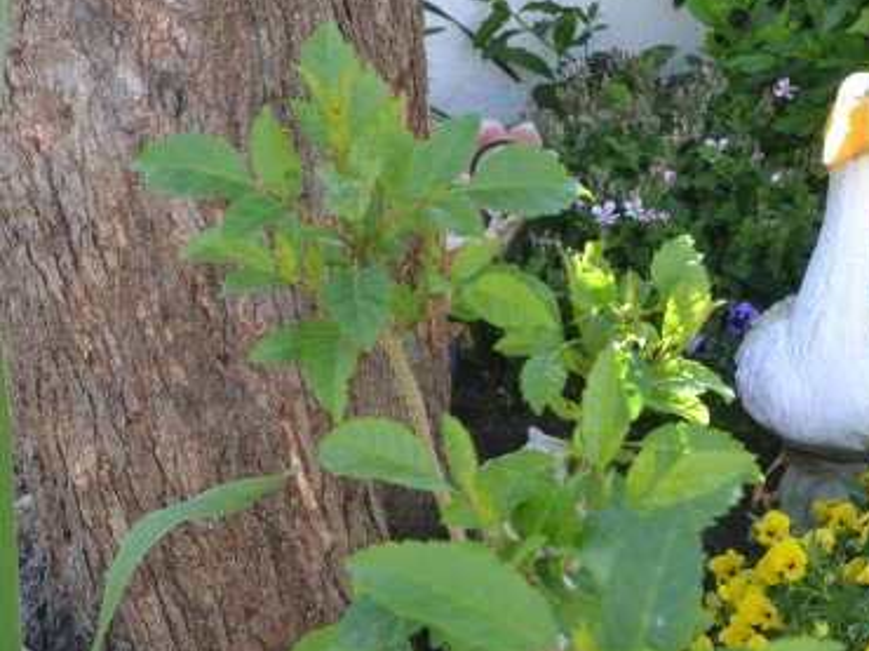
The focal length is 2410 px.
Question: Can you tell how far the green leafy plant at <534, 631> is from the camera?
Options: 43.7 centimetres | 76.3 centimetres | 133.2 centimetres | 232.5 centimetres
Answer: 133.2 centimetres

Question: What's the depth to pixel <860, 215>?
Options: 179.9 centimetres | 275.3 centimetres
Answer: 275.3 centimetres

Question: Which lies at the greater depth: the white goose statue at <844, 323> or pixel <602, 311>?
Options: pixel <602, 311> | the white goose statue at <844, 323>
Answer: the white goose statue at <844, 323>

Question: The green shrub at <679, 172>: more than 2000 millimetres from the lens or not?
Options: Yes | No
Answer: Yes

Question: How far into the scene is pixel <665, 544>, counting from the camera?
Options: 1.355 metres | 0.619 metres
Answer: 1.355 metres

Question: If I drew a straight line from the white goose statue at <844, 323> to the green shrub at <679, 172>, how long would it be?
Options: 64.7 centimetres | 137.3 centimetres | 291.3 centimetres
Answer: 64.7 centimetres

